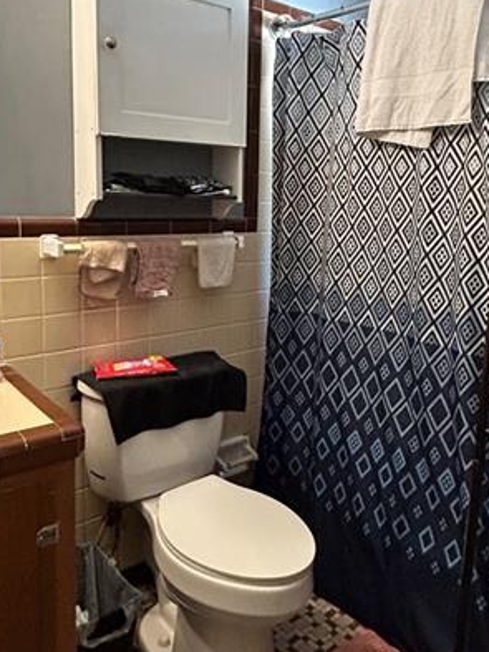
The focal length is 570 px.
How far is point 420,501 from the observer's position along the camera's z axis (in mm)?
1706

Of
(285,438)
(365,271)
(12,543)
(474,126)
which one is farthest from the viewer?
(285,438)

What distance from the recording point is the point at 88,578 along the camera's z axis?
5.66ft

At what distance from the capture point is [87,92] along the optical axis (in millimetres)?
1542

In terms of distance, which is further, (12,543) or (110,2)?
(110,2)

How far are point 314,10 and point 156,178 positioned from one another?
0.96 meters

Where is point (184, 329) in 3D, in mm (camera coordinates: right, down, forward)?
(-201, 0, 1987)

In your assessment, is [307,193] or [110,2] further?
[307,193]

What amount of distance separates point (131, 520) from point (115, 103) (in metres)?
1.33

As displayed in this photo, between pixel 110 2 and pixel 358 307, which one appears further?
pixel 358 307

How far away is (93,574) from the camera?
1.73m

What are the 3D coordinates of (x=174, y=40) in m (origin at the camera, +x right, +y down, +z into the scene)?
(-0.20, -0.84, 1.62)

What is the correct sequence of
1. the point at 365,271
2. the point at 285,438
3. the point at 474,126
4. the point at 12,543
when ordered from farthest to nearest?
the point at 285,438 → the point at 365,271 → the point at 474,126 → the point at 12,543

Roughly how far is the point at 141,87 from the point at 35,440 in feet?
3.28

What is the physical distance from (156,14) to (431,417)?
1394mm

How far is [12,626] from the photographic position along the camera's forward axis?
1.24 metres

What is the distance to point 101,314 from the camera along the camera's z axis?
179 centimetres

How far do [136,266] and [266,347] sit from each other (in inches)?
26.9

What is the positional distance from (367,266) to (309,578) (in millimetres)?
892

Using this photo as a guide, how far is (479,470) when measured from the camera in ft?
3.44

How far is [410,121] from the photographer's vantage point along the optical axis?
5.02 feet

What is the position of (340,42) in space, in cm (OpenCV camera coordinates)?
(31, -90, 172)

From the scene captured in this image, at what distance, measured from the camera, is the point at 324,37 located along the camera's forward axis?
1.78 m
